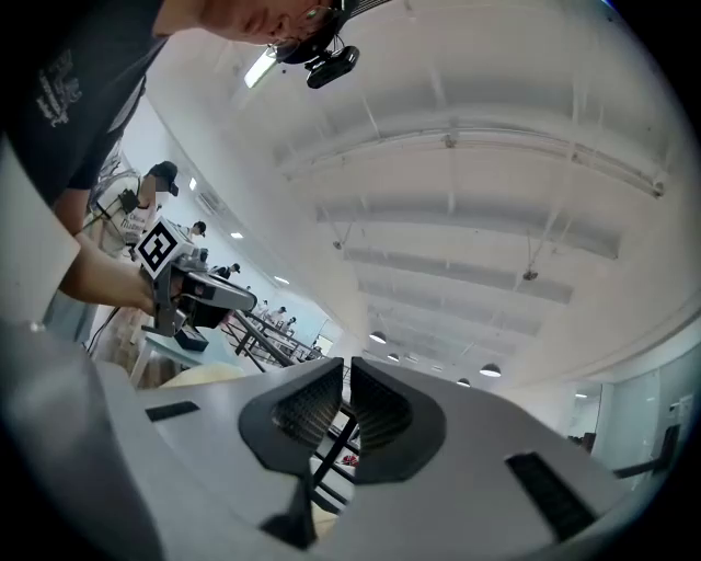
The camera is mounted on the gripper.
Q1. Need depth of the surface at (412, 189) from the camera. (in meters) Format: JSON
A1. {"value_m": 2.23}

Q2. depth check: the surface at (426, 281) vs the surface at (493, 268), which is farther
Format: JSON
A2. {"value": "surface at (426, 281)"}

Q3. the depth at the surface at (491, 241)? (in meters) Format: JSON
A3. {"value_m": 2.19}

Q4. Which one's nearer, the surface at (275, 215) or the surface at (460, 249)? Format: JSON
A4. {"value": "surface at (460, 249)"}

